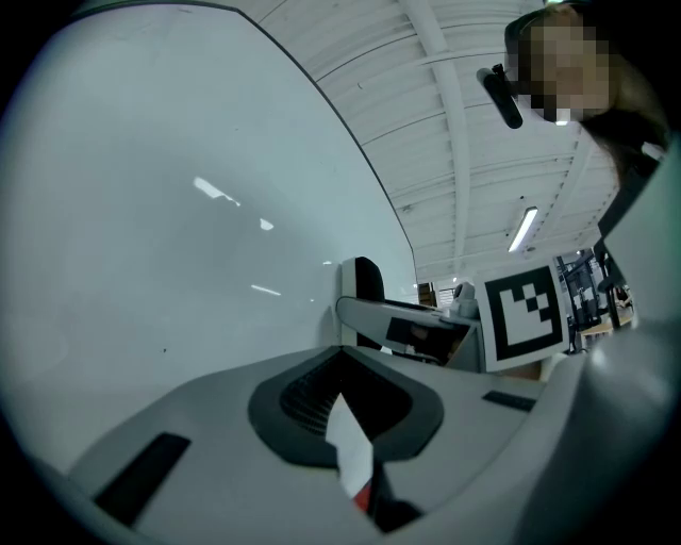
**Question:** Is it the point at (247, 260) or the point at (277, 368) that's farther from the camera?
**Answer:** point at (247, 260)

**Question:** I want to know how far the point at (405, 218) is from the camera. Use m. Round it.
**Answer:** 2.4

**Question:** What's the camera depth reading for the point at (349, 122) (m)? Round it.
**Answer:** 1.3

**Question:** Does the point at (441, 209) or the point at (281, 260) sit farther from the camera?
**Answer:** point at (441, 209)

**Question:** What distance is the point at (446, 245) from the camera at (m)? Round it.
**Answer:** 2.8

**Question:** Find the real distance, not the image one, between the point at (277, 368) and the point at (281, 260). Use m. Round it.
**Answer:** 0.1

